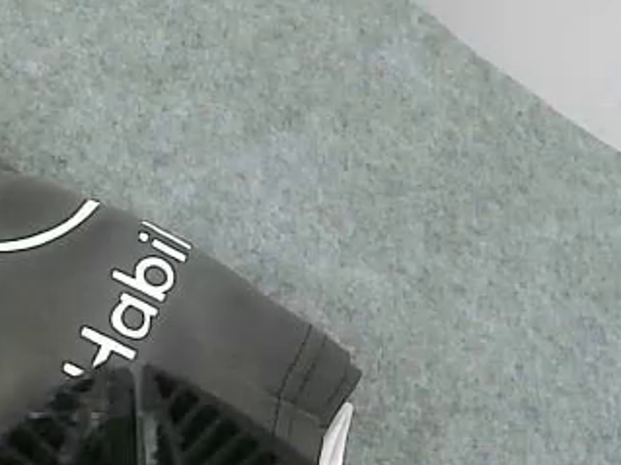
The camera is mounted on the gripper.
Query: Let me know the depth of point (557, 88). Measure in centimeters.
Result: About 83.4 centimeters.
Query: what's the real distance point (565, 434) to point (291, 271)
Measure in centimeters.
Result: About 17.0 centimeters.
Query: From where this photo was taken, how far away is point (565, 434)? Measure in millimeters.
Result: About 451 millimeters.
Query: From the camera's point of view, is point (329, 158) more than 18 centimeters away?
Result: Yes.
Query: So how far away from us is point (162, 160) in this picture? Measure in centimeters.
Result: About 36.0 centimeters.
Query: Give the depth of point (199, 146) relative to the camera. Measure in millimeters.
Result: About 371 millimeters.
